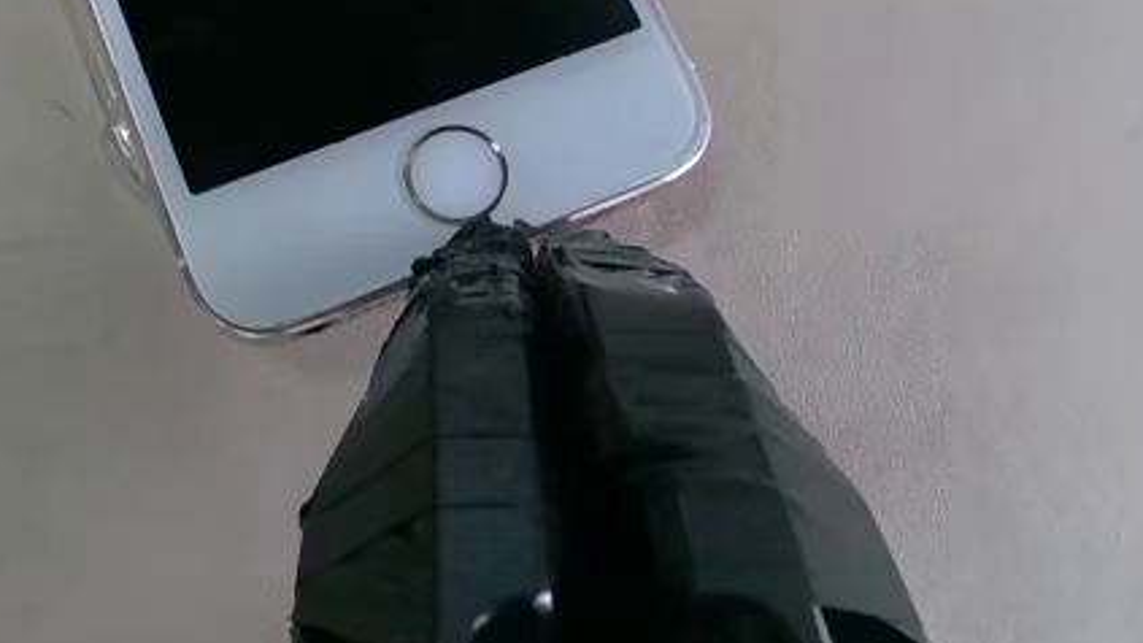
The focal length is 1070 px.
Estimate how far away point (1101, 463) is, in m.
0.114
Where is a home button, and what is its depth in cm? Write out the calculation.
Position in the image: (452, 171)
Opposite edges: (403, 174), (506, 174)
Size in pixels = 506 − 403 = 103 px
True size ≈ 1.1 cm
Distance from the camera = focal length × true size ÷ size in pixels = 1070 × 1.1 ÷ 103 = 11.4 cm
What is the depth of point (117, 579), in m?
0.105
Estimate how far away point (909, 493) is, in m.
0.113
